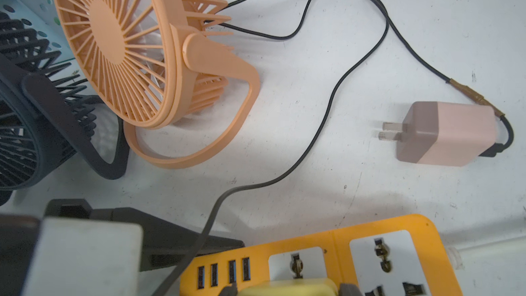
8.6 cm wide hole, the pink adapter at [451, 134] pass or not
A) No
B) Yes
Answer:
B) Yes
Which lies at a shorter distance from the camera: the pink adapter at [451, 134] or the counter at [319, 177]?
A) the counter
B) the pink adapter
Answer:
B) the pink adapter
How far away does the orange fan at [121, 42] sit from the point where this was shot?
A) 3 cm
B) 8 cm
C) 15 cm
D) 5 cm
Answer:
C) 15 cm
